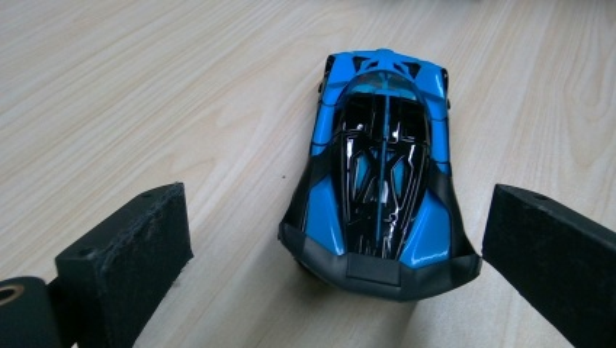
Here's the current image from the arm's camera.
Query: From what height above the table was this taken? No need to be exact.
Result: 5 inches
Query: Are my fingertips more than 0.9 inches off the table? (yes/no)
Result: yes
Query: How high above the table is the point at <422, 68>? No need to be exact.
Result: 1 inch
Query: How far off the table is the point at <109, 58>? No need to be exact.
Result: 0 inches
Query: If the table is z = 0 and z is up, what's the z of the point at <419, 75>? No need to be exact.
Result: 1 inch
